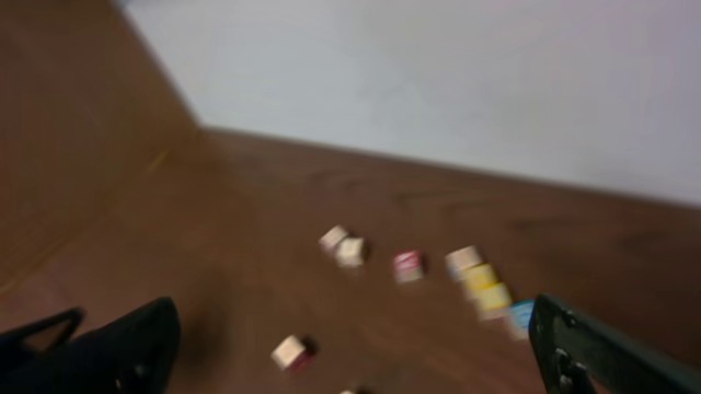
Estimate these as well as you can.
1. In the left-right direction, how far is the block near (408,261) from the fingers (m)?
Roughly 0.08 metres to the right for the block near (408,261).
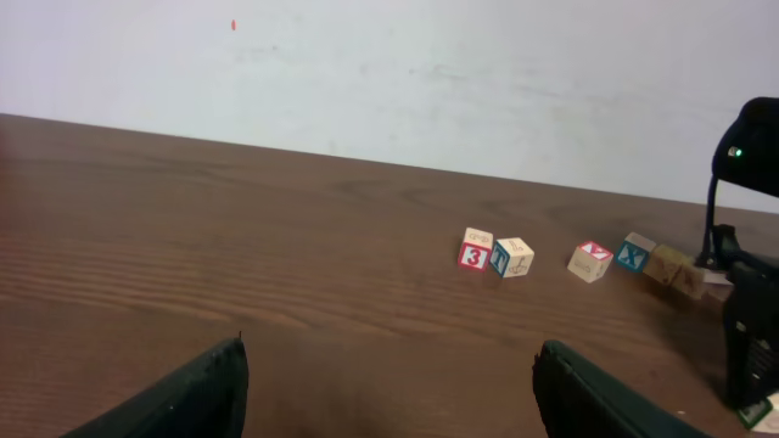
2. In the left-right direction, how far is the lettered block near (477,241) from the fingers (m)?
Roughly 0.09 metres to the right for the lettered block near (477,241).
